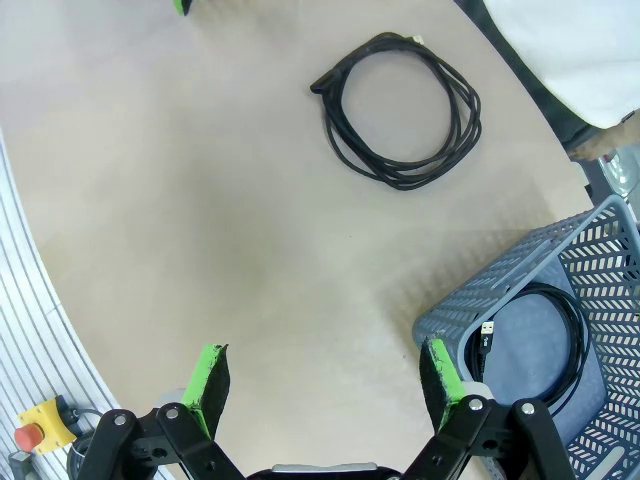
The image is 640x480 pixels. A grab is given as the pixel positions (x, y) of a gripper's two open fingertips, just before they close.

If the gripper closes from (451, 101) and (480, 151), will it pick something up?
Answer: No

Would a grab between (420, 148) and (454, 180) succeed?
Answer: Yes

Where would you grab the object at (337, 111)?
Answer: [[436, 137], [467, 167]]

